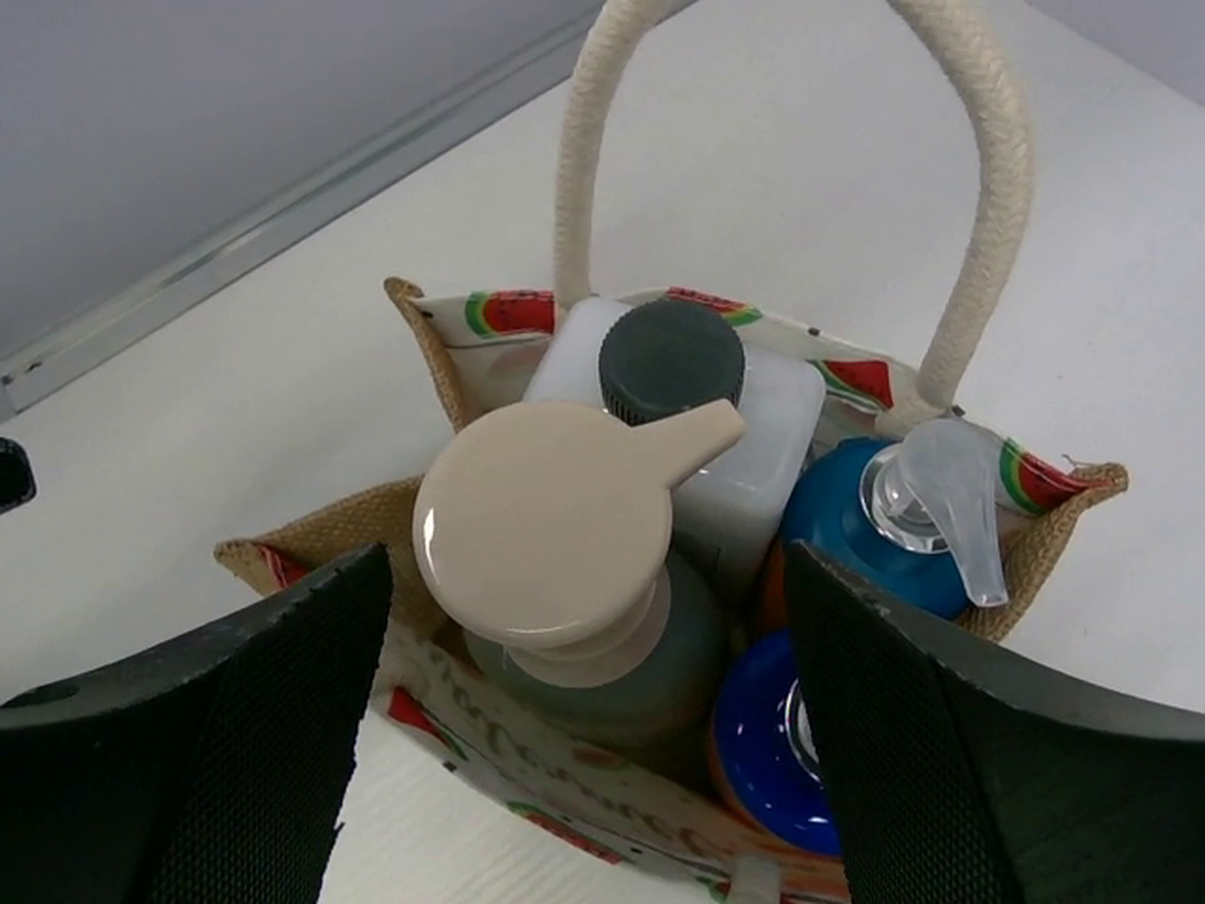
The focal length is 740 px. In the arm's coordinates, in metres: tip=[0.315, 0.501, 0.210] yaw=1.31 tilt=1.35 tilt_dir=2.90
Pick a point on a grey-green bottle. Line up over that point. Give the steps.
Grey-green bottle: at (631, 690)
Where the gripper would land: (584, 558)
Error right in the image ≈ 0.008 m
Error up in the image ≈ -0.015 m
Image right, in the arm's axes = (cos(yaw), sin(yaw)) = (cos(1.31), sin(1.31)) = (0.258, 0.966)
Image up, in the arm's axes = (-sin(yaw), cos(yaw)) = (-0.966, 0.258)
Move = error right × image right + error up × image up = 0.008 × (0.258, 0.966) + (-0.015) × (-0.966, 0.258) = (0.017, 0.004) m
Target = tip + move = (0.315, 0.501) + (0.017, 0.004) = (0.332, 0.505) m
Length of the move = √(0.017² + 0.004²) = 0.017 m
Lined up to begin with (within 0.02 m)? 0.017 < 0.02, so yes
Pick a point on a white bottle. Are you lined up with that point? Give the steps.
White bottle: at (761, 452)
Where the gripper would land: (584, 558)
Error right in the image ≈ 0.042 m
Error up in the image ≈ 0.036 m
Image right, in the arm's axes = (cos(yaw), sin(yaw)) = (cos(1.31), sin(1.31)) = (0.258, 0.966)
Image up, in the arm's axes = (-sin(yaw), cos(yaw)) = (-0.966, 0.258)
Move = error right × image right + error up × image up = 0.042 × (0.258, 0.966) + 0.036 × (-0.966, 0.258) = (-0.024, 0.050) m
Target = tip + move = (0.315, 0.501) + (-0.024, 0.050) = (0.291, 0.551) m
Length of the move = √((-0.024)² + 0.050²) = 0.055 m
Lined up (within 0.02 m)? 0.055 ≥ 0.02, so no
